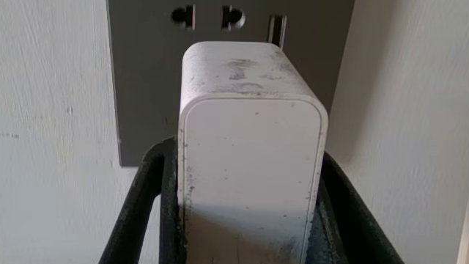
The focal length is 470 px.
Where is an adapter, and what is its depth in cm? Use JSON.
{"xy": [250, 147], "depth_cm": 9.5}
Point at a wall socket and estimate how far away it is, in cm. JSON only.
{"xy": [153, 51], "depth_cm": 18.0}
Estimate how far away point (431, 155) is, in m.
0.223
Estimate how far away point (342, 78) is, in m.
0.198
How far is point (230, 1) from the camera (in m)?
0.172
